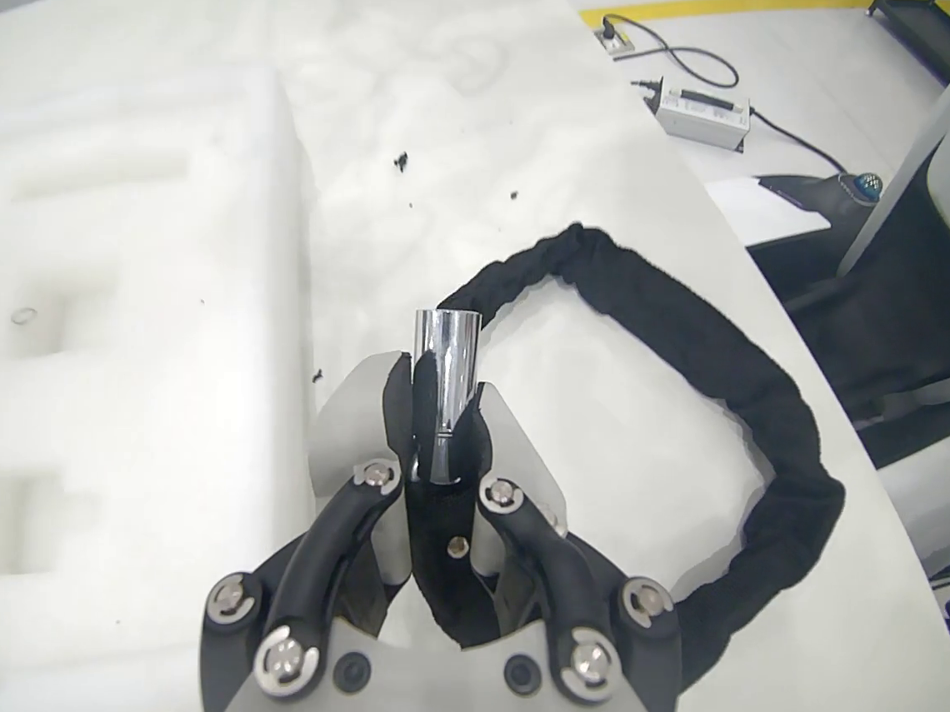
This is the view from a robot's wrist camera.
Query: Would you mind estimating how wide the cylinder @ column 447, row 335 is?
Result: Around 0.7 inches.
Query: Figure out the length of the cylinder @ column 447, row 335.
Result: Around 2.0 inches.
